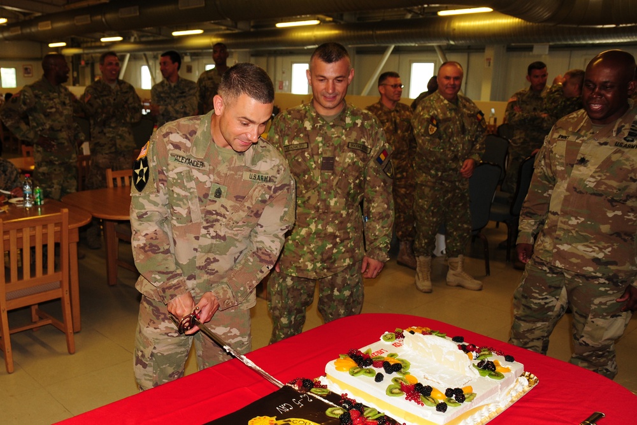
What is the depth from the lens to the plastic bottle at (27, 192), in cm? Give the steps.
Edge pixels: (26, 173), (28, 207)
Physical size across the line of sight: about 24.0 cm
Size in the image = sqrt((28 - 26)^2 + (207 - 173)^2) = 34 px
Focal length: about 520 px
Depth = focal length * physical size / size in the image = 520 * 24.0 / 34 = 367.1 cm
